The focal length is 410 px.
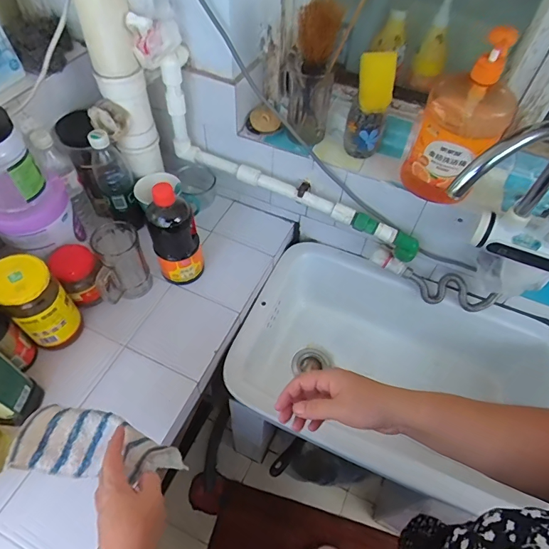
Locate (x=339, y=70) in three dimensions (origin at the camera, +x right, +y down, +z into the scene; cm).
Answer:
(13.1, -41.3, 82.7)

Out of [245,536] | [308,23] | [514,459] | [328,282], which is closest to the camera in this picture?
[514,459]

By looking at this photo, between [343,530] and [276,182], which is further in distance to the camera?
[343,530]

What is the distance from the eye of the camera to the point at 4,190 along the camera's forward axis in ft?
2.063

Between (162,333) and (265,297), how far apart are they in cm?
32.5

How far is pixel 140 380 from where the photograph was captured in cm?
89.6

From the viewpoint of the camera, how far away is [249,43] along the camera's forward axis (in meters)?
0.769

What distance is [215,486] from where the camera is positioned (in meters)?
1.239

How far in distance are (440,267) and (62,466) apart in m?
0.719

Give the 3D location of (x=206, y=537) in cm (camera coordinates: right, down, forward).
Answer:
(-19.3, 74.6, 116.4)

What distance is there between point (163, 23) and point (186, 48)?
6.9 cm

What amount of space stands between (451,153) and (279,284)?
52.9 cm

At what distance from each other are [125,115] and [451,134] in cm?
53.8

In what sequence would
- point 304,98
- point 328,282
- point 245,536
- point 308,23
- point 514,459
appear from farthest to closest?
point 245,536 → point 328,282 → point 304,98 → point 308,23 → point 514,459

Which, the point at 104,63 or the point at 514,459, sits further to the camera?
the point at 104,63

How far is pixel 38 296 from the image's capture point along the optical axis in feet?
1.941

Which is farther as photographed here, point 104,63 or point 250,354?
point 250,354

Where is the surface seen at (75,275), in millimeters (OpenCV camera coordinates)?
(-332, 2, 684)

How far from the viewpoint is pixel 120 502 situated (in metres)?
0.388

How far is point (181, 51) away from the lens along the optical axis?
0.704 meters

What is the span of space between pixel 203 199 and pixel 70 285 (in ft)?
1.242

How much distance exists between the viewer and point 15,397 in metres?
0.594

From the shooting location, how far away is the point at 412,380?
104.8 cm
